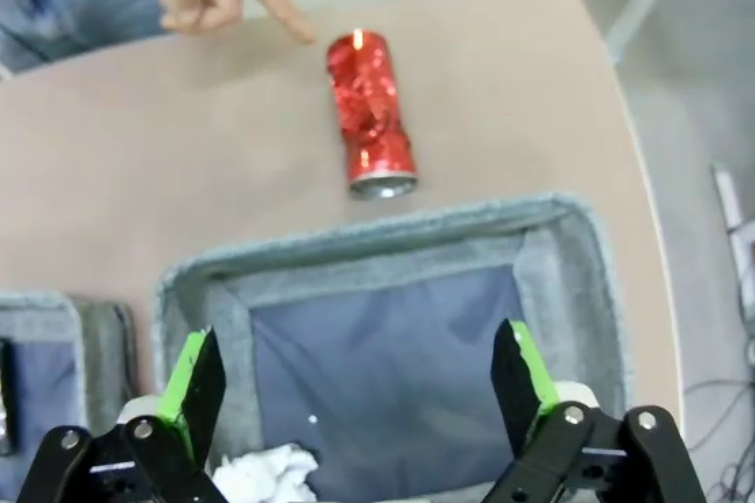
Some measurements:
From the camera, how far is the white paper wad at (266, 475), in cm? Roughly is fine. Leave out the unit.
30

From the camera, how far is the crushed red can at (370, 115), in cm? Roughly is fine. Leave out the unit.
36

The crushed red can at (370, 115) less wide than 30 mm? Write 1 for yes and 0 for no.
0

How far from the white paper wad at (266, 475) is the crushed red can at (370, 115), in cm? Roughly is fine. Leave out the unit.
26

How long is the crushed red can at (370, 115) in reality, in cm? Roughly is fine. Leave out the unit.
13

